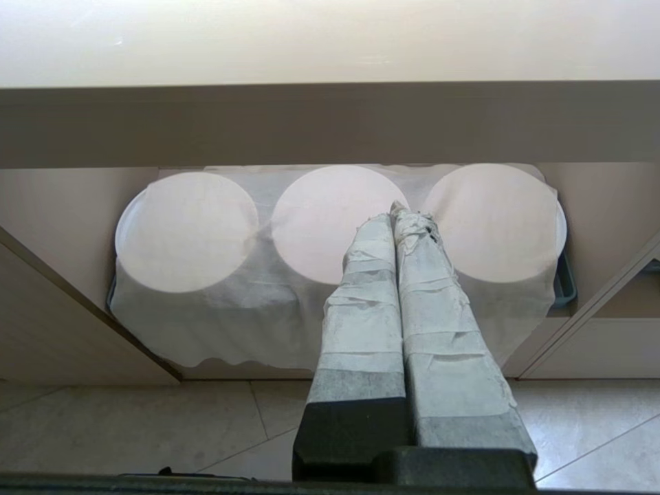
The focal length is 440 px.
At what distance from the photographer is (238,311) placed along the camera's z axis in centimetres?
74.0

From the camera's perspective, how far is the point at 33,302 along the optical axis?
0.696m

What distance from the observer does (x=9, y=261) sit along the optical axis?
588mm

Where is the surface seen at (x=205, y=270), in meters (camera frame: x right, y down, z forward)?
(-0.203, 0.038, 0.743)

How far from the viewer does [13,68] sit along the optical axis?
34.8cm

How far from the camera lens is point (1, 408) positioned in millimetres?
1139

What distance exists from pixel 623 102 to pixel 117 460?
3.908 ft

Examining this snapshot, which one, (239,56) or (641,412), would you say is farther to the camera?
(641,412)

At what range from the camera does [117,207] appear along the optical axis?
2.627 feet

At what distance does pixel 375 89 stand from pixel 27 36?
0.284m

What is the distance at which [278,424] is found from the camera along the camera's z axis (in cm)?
106.1

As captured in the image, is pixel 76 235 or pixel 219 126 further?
pixel 76 235

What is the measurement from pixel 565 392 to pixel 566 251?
0.511 m

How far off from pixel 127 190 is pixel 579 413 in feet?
3.617

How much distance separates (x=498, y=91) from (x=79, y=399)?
1.205 meters

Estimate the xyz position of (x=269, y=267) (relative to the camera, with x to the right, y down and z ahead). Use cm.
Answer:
(-9.9, 3.4, 74.5)

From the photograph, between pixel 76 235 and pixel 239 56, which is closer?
pixel 239 56

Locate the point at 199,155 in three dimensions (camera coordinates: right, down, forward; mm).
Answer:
(-120, -85, 418)

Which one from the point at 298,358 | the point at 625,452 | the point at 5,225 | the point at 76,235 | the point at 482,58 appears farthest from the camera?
the point at 625,452

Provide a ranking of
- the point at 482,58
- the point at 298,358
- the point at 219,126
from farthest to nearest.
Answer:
the point at 298,358
the point at 219,126
the point at 482,58

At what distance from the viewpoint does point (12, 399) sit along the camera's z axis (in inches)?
45.11

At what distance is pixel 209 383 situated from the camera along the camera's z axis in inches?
44.03

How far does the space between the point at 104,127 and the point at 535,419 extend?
1054 mm
